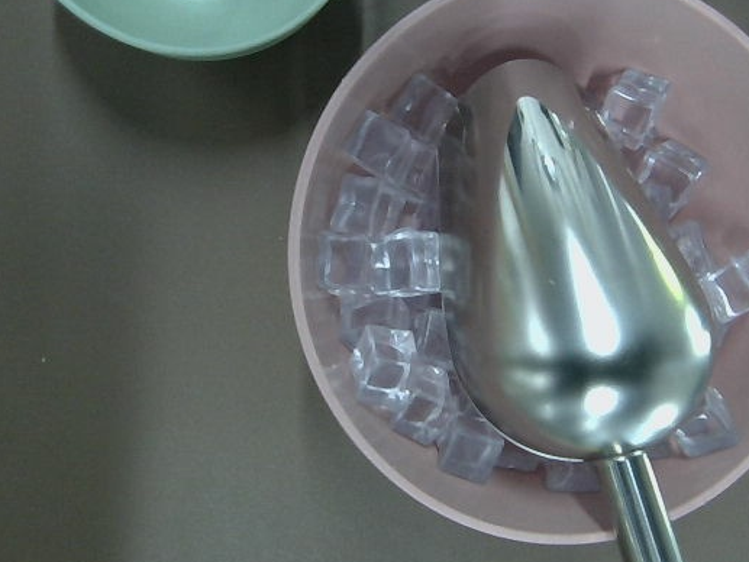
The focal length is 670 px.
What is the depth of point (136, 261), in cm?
30.3
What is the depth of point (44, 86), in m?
0.297
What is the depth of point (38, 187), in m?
0.297
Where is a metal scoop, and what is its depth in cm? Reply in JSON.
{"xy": [583, 338], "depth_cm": 22.6}
